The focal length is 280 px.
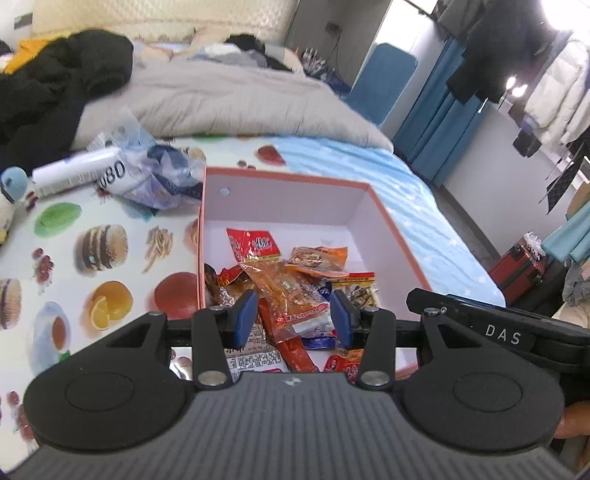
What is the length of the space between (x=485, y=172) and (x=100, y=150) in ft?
7.711

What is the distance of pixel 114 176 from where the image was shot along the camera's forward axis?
42.1 centimetres

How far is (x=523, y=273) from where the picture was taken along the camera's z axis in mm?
1150

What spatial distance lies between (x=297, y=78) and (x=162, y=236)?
0.927 meters

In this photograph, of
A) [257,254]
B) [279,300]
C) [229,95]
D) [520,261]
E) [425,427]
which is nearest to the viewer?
[425,427]

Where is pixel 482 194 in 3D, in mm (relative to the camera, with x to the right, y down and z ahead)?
(1508, -306, 1834)

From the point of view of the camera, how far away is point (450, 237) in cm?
70.7

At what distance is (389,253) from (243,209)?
10.41 inches

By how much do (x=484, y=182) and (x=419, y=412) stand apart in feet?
7.683

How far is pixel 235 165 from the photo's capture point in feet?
2.017

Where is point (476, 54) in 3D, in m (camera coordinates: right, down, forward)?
(0.820, -0.803, 0.846)

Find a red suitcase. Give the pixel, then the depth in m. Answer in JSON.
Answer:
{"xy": [520, 262], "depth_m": 1.169}

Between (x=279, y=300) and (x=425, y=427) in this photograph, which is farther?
(x=279, y=300)

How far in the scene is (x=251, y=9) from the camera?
1.356m

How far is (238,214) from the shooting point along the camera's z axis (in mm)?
488

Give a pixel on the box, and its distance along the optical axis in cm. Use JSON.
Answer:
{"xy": [399, 240], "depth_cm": 42.5}

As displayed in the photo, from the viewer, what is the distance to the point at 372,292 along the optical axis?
1.546 ft

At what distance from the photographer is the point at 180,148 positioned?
60.0 cm

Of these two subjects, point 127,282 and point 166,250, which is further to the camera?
point 166,250
